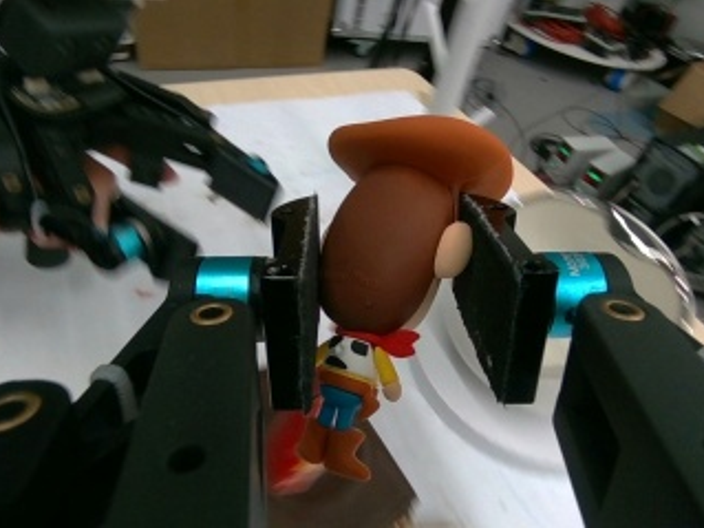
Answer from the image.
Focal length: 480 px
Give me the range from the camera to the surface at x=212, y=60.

About 187.9cm.

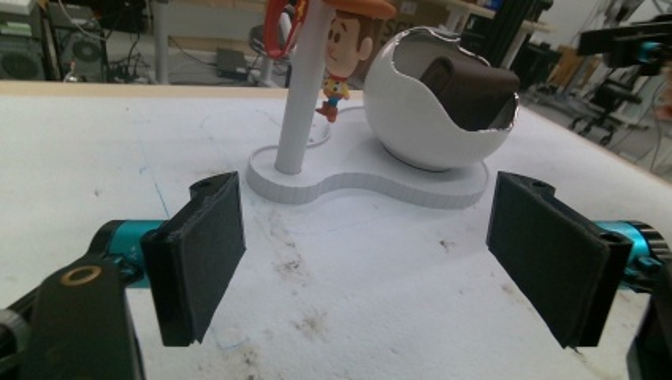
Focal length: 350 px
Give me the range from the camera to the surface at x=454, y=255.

About 24.9cm.

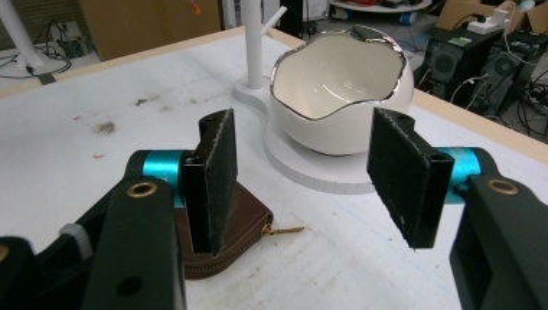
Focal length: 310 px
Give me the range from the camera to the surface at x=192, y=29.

About 195.3cm.

